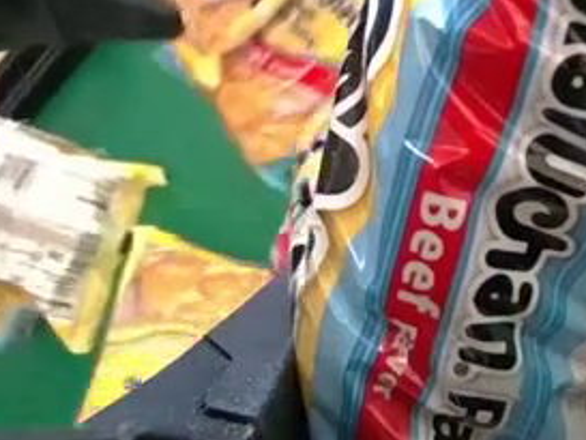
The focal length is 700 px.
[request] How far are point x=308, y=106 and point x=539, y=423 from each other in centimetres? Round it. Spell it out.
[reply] twenty-nine centimetres
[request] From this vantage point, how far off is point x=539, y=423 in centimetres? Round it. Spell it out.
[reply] seven centimetres
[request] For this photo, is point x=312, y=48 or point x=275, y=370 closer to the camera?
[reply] point x=275, y=370
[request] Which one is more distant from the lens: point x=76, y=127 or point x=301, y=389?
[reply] point x=76, y=127
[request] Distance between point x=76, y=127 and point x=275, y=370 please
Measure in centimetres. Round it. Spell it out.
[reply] fifty-three centimetres
